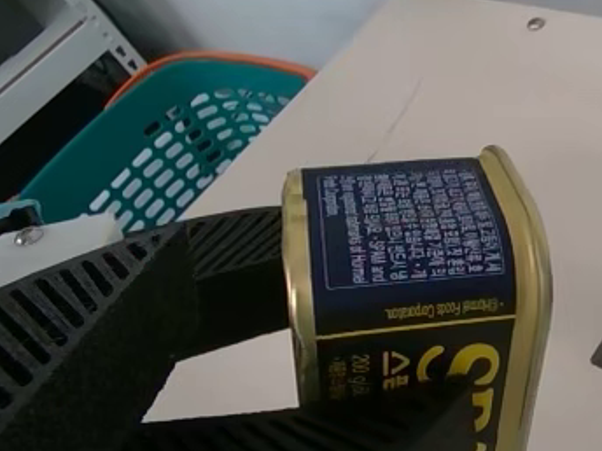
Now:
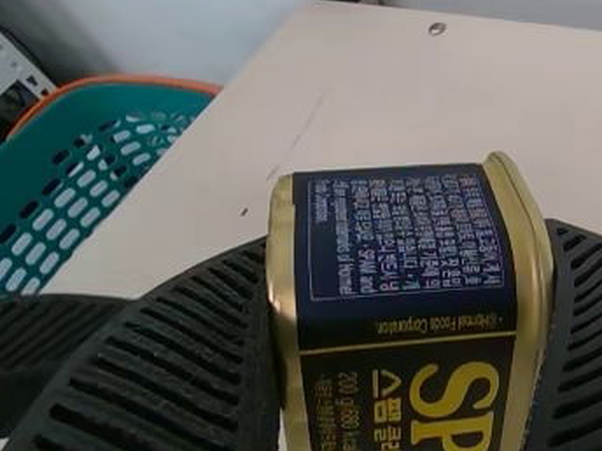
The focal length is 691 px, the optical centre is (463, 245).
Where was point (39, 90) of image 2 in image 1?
[126, 60]
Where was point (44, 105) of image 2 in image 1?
[139, 79]
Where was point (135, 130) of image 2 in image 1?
[222, 106]
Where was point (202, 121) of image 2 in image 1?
[296, 103]
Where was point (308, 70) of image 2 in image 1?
[404, 59]
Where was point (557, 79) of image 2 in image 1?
out of view
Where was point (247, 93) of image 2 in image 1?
[342, 78]
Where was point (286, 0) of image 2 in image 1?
out of view
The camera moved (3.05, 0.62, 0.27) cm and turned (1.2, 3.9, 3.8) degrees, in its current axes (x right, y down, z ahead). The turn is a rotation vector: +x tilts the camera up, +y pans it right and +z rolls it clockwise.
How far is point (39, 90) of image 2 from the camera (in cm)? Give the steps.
Same point in image 1: (126, 60)
Lens distortion: too large to triangulate
Depth ~ 111.8 cm
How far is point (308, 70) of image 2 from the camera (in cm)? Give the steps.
Same point in image 1: (404, 59)
Lens distortion: small
With the camera's turn undone = (404, 59) rotated by (-1.2, -3.9, -3.8) degrees = (345, 79)
Disparity in x = 345 - 308 = 37 px
Pixels from centre = 345 - 463 = -118 px
Depth = (focal length * move right - pixels from centre * move ahead) / disparity = (691 * 3.05 - (-118) * 0.27) / 37 = (2107.55 - (-31.86)) / 37 = 2139.41 / 37 = 57.8 cm
